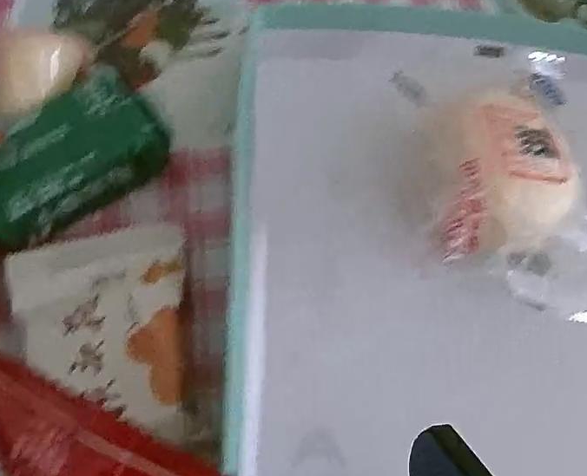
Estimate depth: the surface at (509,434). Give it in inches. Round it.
6 inches.
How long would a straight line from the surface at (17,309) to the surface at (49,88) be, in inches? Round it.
4 inches.
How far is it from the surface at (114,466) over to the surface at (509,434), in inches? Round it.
5 inches.
